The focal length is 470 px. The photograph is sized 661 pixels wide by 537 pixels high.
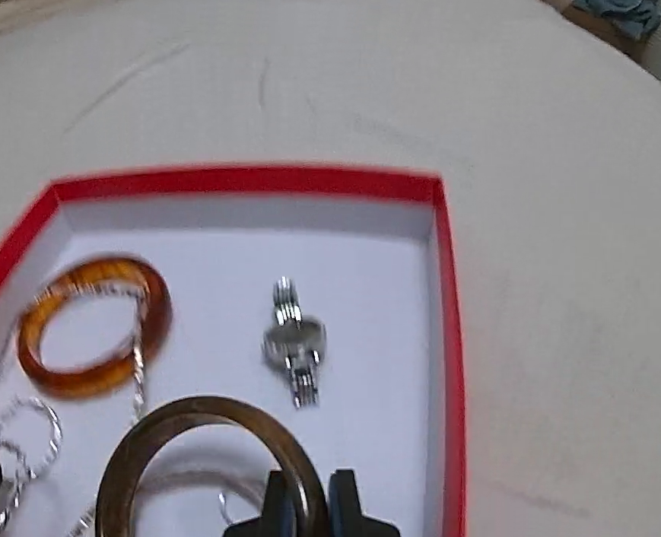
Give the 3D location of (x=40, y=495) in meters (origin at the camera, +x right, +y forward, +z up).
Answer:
(-0.108, 0.133, -0.079)

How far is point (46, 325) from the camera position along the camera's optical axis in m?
0.189

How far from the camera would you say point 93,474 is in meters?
0.140

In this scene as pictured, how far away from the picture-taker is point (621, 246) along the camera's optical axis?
23.8 cm

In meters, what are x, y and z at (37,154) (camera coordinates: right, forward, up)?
(-0.238, 0.326, 0.107)

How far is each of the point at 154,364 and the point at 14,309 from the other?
0.090m

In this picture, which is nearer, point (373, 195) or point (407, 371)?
point (407, 371)

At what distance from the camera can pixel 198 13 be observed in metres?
0.641

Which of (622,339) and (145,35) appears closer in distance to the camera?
(622,339)

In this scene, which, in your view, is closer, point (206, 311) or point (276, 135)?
point (206, 311)

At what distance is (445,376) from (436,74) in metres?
0.353

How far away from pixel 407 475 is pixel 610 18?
1529mm

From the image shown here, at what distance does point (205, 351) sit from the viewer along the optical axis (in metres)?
0.178

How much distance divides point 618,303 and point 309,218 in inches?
6.31

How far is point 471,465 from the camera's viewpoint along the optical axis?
14.5 cm

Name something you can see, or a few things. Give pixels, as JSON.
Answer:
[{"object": "dark bangle", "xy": [136, 459]}]

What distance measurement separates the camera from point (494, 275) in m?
0.215

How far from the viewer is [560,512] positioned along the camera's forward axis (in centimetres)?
13.2
